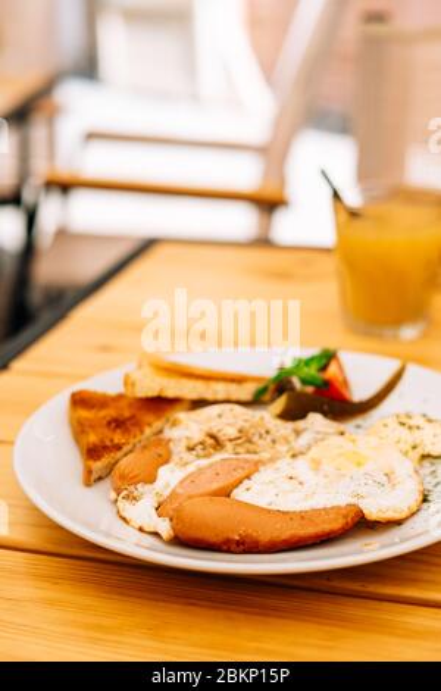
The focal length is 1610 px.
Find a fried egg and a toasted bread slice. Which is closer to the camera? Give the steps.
Fried egg: pixel (340, 480), depth ≈ 94.9 cm
Toasted bread slice: pixel (187, 385), depth ≈ 111.4 cm
Comparison: 94.9 < 111.4
Closer: fried egg
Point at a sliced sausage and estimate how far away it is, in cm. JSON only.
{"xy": [256, 525], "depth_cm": 90.9}
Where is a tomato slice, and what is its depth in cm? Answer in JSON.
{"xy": [335, 382], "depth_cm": 113.0}
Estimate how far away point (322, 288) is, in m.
1.50
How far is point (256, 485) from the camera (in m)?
0.94
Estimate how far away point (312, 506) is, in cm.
92.3
